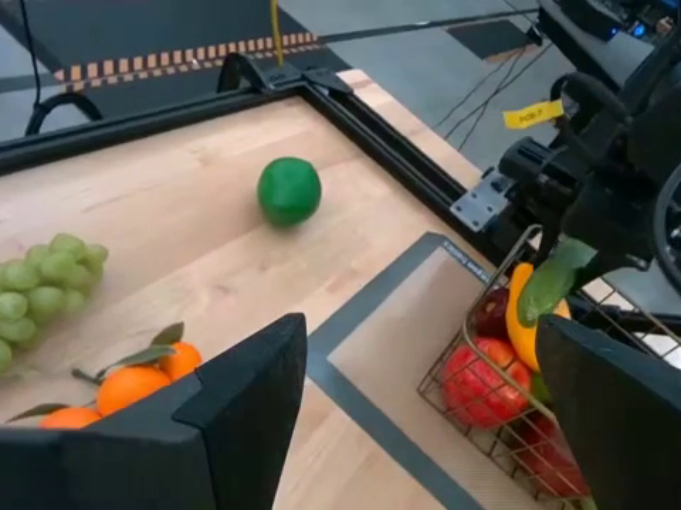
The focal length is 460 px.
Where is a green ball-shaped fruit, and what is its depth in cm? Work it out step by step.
Location: (287, 183)
Opposite edges: (289, 157), (289, 225)
Size in the image = 225 - 157 = 68 px
Real size ≈ 7.2 cm
Distance from the camera = focal length × real size / size in the image = 460 × 7.2 / 68 = 48.7 cm
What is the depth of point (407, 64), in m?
2.96
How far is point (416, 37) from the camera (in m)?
3.32
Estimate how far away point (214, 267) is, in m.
0.43
